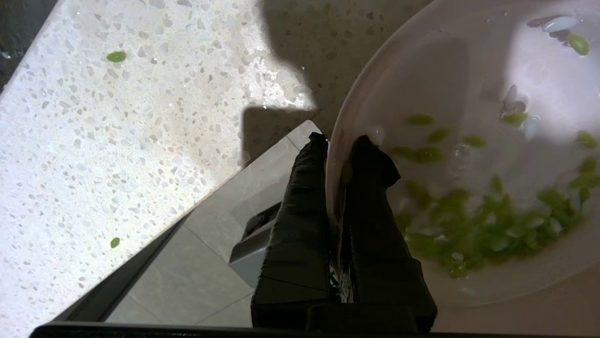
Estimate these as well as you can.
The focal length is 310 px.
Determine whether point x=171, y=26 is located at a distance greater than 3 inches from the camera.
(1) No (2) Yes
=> (2) Yes
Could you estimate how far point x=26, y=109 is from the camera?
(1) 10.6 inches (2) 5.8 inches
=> (2) 5.8 inches
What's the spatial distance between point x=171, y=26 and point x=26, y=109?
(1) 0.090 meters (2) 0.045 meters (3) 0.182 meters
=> (1) 0.090 meters
